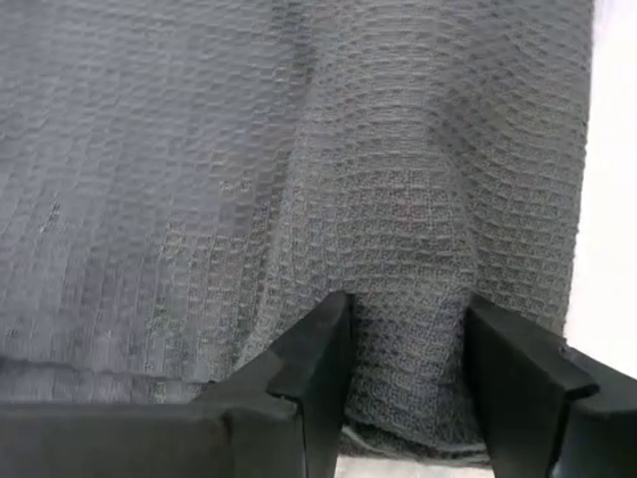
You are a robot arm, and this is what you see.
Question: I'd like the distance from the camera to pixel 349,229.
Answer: 10.5cm

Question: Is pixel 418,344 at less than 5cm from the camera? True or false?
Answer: false

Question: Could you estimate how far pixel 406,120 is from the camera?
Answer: 10.4cm

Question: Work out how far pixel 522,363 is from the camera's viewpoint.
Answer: 6.7cm

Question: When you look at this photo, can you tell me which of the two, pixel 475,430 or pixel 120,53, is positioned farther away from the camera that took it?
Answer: pixel 120,53

